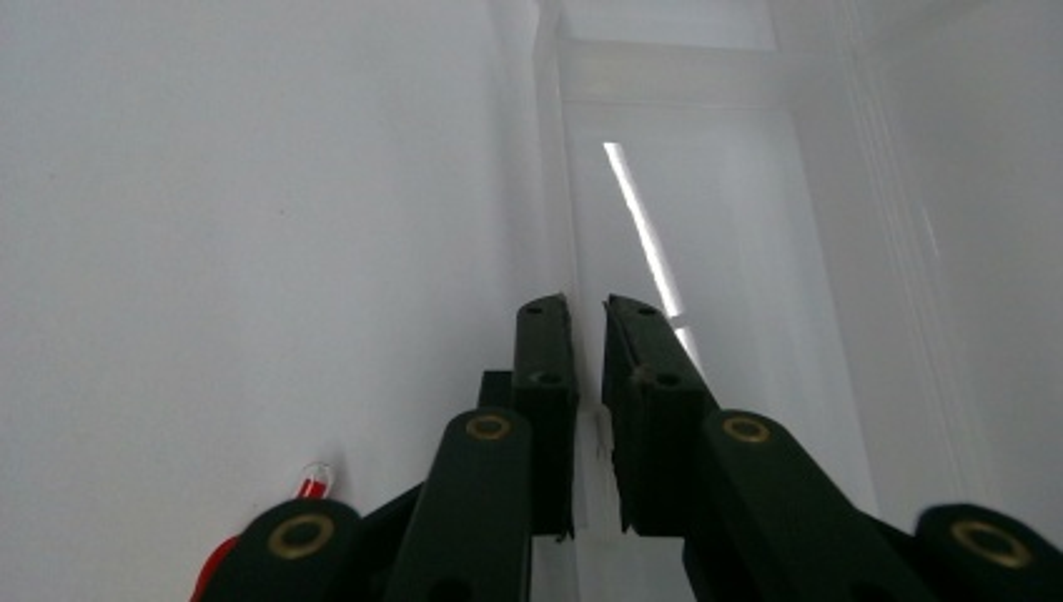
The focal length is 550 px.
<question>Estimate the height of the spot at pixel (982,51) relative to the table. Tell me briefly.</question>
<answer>Its height is 0.000 meters.</answer>
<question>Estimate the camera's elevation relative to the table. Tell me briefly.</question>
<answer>It's 0.112 meters up.</answer>
